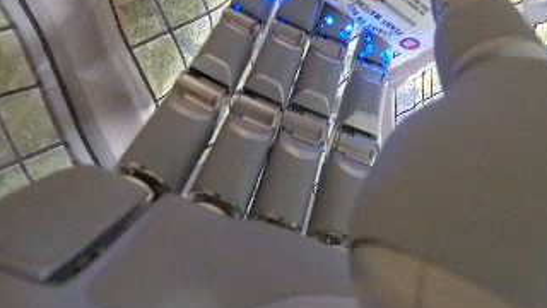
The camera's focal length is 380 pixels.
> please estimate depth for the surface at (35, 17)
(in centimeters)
48.9 cm
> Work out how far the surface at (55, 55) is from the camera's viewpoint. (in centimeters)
50.4 cm
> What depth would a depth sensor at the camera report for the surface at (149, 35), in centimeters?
50.0 cm
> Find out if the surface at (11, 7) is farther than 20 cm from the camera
yes
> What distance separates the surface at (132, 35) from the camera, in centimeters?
49.8 cm
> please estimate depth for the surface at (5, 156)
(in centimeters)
48.4 cm
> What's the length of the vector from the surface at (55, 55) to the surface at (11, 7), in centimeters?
6.5 cm
